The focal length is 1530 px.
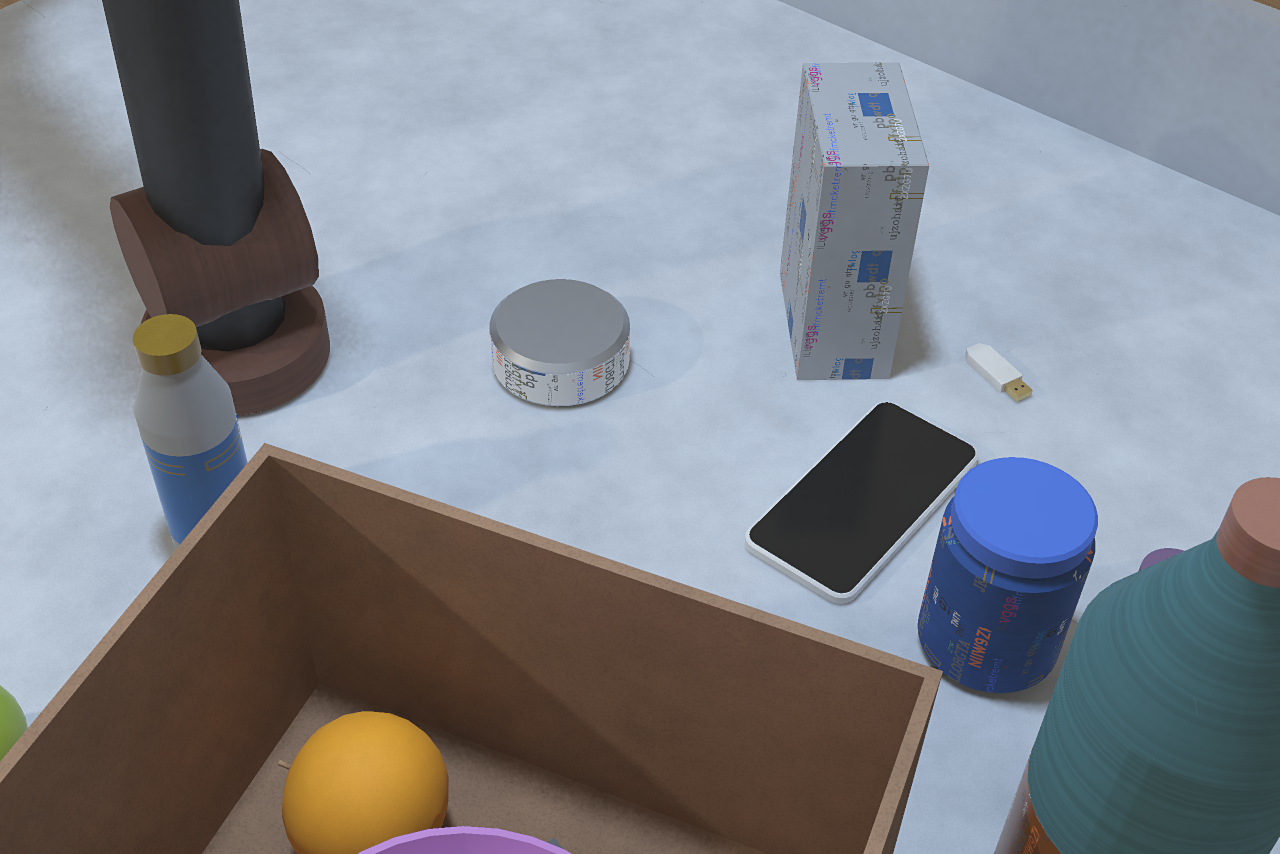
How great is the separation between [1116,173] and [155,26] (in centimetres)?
68.3

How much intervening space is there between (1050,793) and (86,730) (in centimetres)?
35.8

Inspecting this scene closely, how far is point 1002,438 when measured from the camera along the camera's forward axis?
2.985 feet

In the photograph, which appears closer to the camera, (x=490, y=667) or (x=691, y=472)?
(x=490, y=667)

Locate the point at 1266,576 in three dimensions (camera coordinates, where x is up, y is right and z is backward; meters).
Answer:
(-0.044, 0.185, -0.452)

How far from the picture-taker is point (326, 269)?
1.007m

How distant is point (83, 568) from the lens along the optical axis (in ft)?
2.711

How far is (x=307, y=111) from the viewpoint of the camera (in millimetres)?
1134

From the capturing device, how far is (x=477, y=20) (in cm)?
122.8

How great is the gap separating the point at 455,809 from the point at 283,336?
322 mm

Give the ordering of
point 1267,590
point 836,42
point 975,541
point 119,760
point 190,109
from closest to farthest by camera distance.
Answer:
point 1267,590 < point 119,760 < point 975,541 < point 190,109 < point 836,42

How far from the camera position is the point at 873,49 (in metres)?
1.210

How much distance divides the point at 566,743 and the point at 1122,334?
47.7 cm

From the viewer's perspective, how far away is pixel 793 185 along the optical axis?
3.096ft

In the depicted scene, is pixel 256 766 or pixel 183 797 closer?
pixel 183 797

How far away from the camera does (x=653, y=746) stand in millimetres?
689

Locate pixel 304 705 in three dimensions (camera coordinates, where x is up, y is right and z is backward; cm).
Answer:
(-13.9, -16.7, -76.4)

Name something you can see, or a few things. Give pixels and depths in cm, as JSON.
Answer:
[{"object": "jar", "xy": [1007, 574], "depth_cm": 71.8}, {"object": "phone", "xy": [861, 502], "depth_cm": 86.0}]
